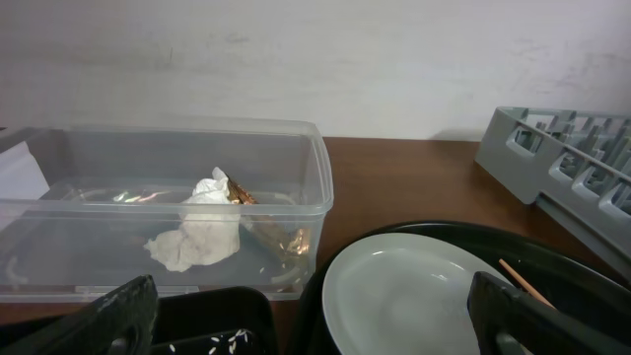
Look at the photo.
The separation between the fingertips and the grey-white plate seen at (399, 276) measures 253 mm.
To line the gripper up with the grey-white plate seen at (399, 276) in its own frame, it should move 85 mm to the right and 160 mm down.
